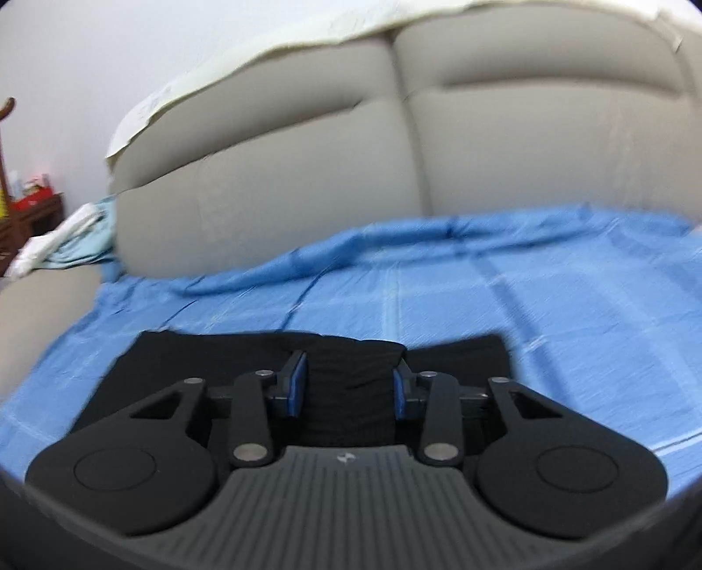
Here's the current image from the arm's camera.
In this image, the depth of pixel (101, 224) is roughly 632 millimetres.
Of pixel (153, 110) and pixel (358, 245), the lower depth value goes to pixel (358, 245).
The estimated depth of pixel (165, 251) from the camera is 549 millimetres.
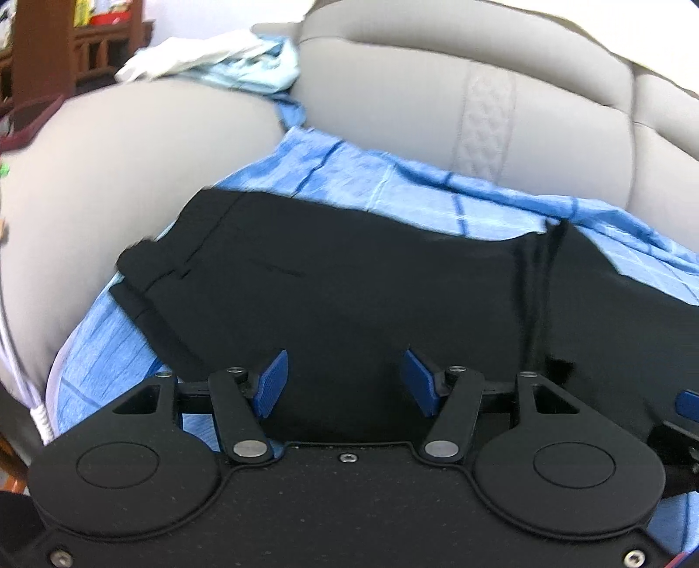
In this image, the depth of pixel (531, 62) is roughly 419 millimetres.
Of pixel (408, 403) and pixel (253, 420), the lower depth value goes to pixel (253, 420).
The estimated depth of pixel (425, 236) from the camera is 273 millimetres.
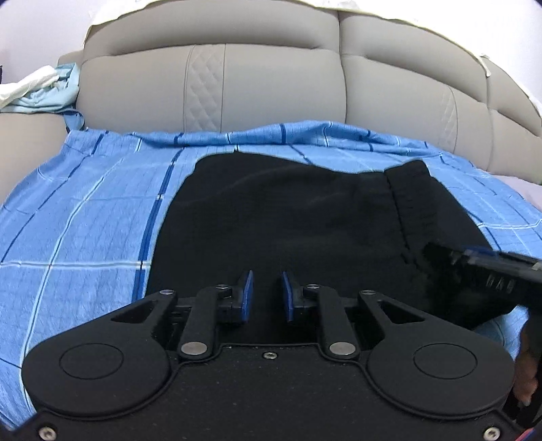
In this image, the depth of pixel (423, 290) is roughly 150 millimetres.
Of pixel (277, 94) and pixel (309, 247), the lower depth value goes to pixel (309, 247).
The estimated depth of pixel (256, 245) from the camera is 169 millimetres.
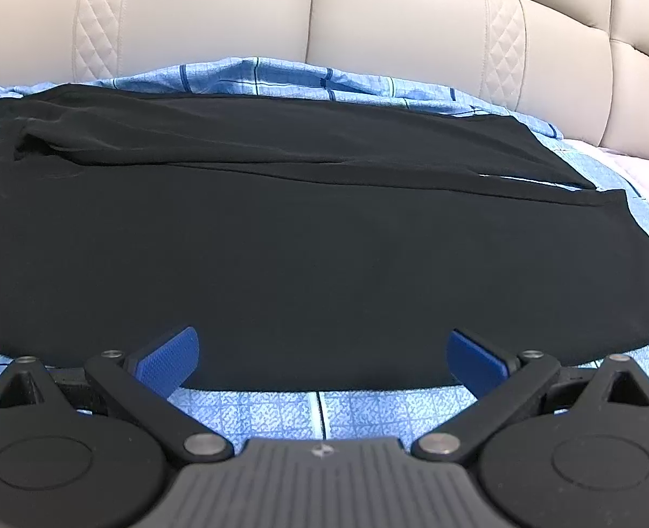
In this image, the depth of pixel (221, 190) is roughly 311 millimetres.
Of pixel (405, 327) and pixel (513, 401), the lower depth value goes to pixel (513, 401).
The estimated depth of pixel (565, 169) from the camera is 430 millimetres.
